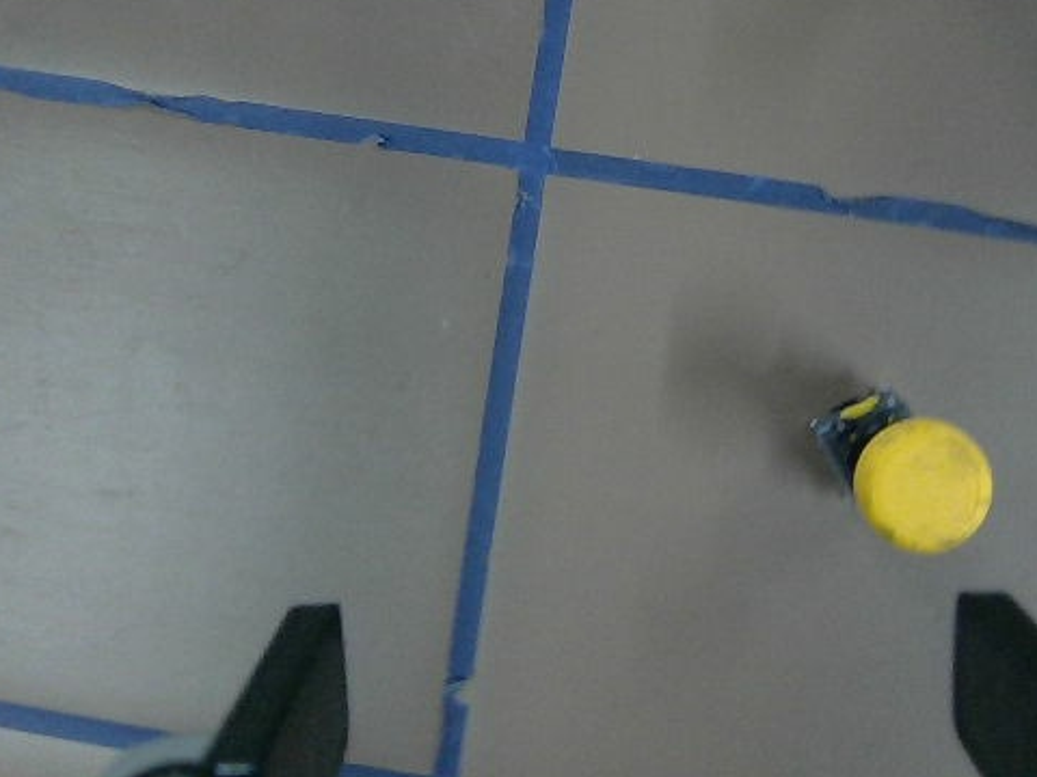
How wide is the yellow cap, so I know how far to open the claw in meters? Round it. 0.04 m.
